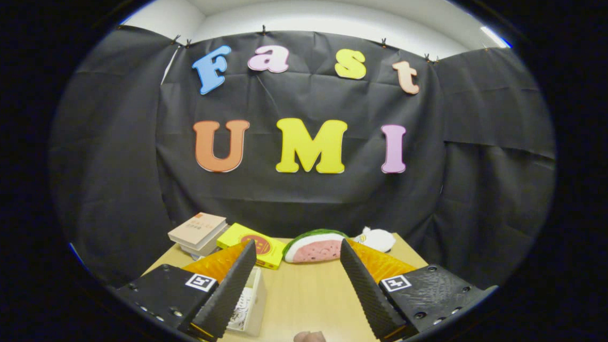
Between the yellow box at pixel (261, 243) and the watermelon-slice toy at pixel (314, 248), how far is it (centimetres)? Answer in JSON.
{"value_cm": 22.0}
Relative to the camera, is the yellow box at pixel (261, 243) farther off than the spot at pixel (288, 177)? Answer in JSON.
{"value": false}
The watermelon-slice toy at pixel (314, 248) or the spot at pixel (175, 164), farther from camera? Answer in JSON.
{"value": "spot at pixel (175, 164)"}
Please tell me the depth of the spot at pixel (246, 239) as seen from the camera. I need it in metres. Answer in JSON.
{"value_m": 0.629}
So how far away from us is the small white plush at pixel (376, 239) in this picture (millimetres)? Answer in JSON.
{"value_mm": 632}
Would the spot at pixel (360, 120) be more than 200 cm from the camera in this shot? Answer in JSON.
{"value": false}
